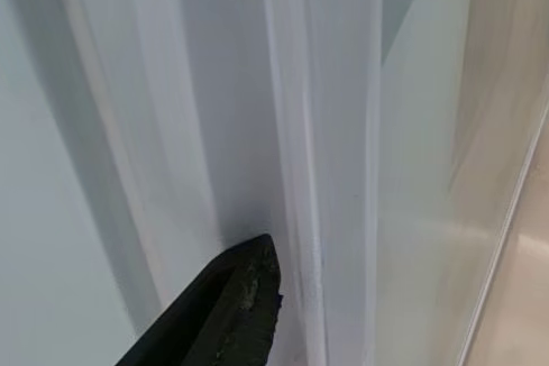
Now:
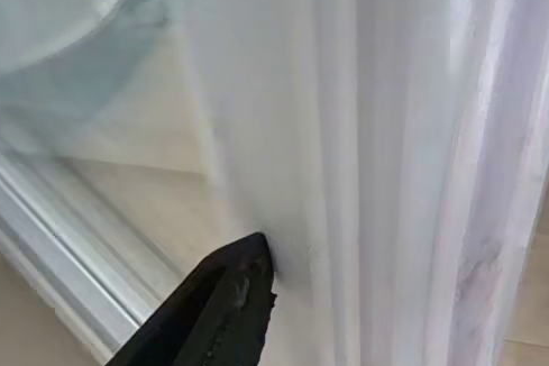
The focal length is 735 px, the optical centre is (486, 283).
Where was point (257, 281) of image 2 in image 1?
on the gripper
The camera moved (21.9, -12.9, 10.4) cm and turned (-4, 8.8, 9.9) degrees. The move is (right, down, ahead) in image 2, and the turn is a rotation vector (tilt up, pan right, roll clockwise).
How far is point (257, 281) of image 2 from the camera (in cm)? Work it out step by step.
Match in image 1: it moves with the camera, so can't triangulate
Depth by eye: about 11.4 cm
